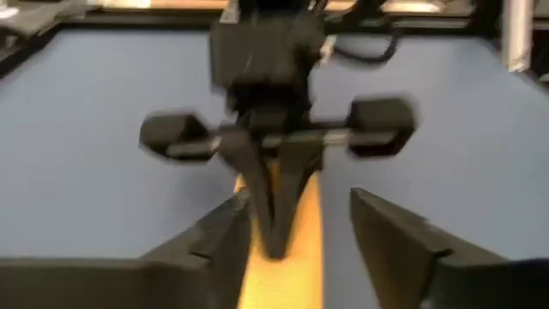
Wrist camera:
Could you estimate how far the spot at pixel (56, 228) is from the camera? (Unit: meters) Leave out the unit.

0.224

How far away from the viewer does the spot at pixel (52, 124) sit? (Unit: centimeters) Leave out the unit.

31.4

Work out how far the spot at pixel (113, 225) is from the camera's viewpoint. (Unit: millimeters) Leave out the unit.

226

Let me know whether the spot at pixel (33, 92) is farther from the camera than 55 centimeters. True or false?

False.

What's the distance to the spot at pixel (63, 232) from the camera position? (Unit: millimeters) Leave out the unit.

221

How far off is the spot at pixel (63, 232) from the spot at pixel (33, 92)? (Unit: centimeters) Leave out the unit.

24.6

